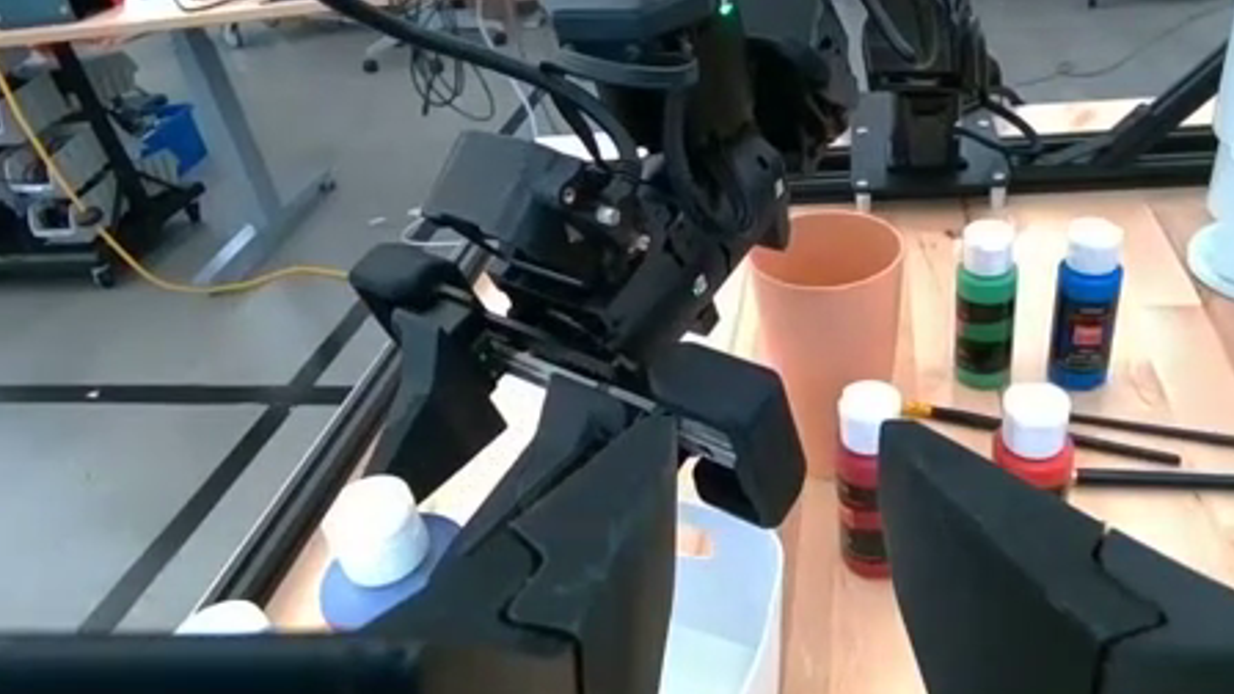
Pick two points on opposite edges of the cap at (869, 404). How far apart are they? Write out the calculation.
Real size: about 3.1 cm
Endpoints: (849, 446), (881, 382)
Apparent size = sqrt((881 - 849)^2 + (446 - 382)^2) = 72 px
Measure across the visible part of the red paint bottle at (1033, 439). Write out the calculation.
Real size: about 3.0 cm
Endpoints: (995, 439), (1070, 439)
Apparent size = 1070 - 995 = 75 px
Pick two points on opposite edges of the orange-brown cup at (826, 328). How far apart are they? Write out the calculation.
Real size: about 14.8 cm
Endpoints: (826, 210), (826, 477)
Apparent size = 477 - 210 = 267 px
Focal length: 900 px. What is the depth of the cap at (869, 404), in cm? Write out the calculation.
Distance = focal length * real size / apparent size = 900 * 3.1 / 72 = 38.8 cm
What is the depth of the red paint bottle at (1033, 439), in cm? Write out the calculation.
Distance = focal length * real size / apparent size = 900 * 3.0 / 75 = 36.0 cm
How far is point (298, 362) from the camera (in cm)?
225.5
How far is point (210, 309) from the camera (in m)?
2.540
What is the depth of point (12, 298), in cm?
273.9
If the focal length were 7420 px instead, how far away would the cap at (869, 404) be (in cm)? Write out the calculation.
Distance = focal length * real size / apparent size = 7420 * 3.1 / 72 = 319.5 cm
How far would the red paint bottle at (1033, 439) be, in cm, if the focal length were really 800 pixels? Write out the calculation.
Distance = focal length * real size / apparent size = 800 * 3.0 / 75 = 32.0 cm
